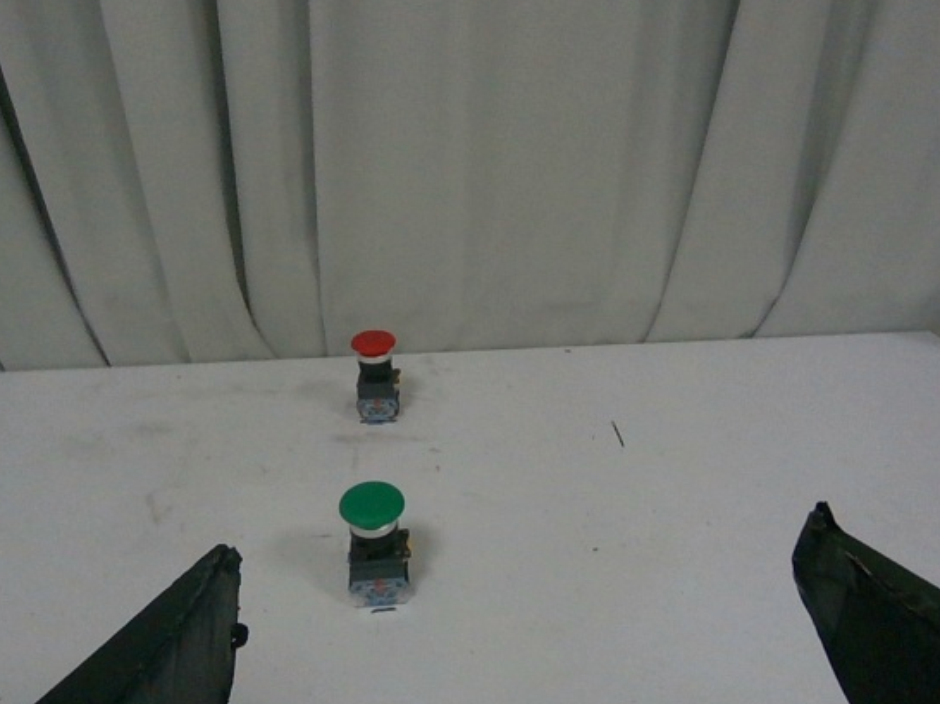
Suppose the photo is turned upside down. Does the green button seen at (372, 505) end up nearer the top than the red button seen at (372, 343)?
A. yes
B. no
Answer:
A
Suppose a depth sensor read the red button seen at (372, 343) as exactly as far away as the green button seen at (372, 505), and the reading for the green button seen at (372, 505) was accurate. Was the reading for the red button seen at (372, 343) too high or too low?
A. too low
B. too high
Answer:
A
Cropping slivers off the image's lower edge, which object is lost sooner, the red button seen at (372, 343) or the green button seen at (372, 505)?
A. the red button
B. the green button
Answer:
B
